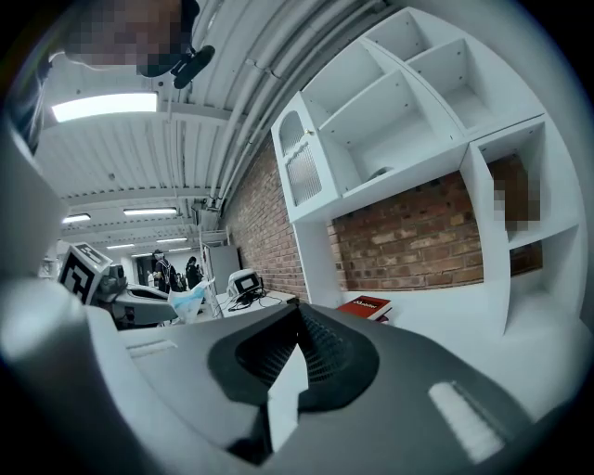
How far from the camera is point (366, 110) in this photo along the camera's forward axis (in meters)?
0.403

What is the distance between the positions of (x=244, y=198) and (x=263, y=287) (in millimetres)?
1345

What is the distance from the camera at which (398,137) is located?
0.450 meters

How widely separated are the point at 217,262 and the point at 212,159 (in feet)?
5.764

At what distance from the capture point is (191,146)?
155.1cm

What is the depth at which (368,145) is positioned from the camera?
0.559 m

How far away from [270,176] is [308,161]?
964 mm

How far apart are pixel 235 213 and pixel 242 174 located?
77.7 centimetres

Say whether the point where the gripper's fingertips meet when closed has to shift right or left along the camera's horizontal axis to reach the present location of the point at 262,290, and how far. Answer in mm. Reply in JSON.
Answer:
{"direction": "left", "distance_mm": 405}

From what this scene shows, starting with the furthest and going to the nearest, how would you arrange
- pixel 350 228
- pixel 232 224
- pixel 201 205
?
pixel 201 205 > pixel 232 224 > pixel 350 228

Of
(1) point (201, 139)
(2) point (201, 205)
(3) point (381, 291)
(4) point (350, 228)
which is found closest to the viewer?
(3) point (381, 291)

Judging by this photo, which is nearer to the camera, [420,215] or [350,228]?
[420,215]

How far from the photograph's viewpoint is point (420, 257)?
49.9cm

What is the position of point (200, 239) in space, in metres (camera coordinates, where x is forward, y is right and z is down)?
(2.693, -2.158, 0.111)

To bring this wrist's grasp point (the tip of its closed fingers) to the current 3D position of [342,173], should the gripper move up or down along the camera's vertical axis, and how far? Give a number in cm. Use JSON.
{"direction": "up", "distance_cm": 29.0}

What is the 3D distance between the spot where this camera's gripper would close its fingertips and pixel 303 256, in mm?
558

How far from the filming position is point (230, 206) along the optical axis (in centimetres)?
277.5

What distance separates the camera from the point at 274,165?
132.5 centimetres

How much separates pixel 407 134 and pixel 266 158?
54.49 inches

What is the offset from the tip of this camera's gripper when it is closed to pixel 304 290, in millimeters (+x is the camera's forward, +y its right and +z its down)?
(1022, 50, 419)

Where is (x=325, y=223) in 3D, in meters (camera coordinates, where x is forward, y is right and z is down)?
(0.818, 0.151, -0.069)

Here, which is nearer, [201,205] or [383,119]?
[383,119]

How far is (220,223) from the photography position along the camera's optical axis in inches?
154.63

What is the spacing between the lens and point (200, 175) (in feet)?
7.405

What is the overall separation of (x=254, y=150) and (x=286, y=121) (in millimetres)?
1280

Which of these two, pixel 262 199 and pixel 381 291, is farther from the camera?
pixel 262 199

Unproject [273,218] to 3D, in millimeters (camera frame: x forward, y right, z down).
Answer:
(1420, -272, -168)
